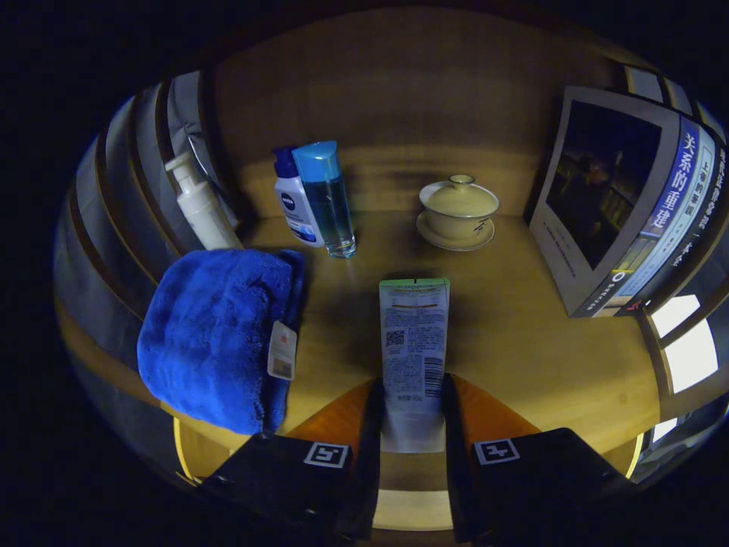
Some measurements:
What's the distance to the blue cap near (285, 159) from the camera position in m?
0.22 m

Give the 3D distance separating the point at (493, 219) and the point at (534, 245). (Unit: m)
0.07 m

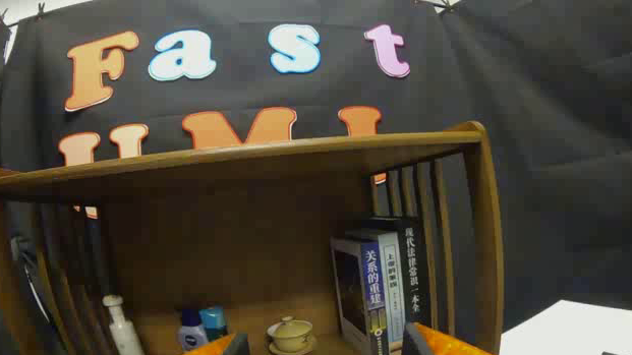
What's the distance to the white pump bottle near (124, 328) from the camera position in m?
0.45 m

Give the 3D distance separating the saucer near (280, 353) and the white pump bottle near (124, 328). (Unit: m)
0.29 m

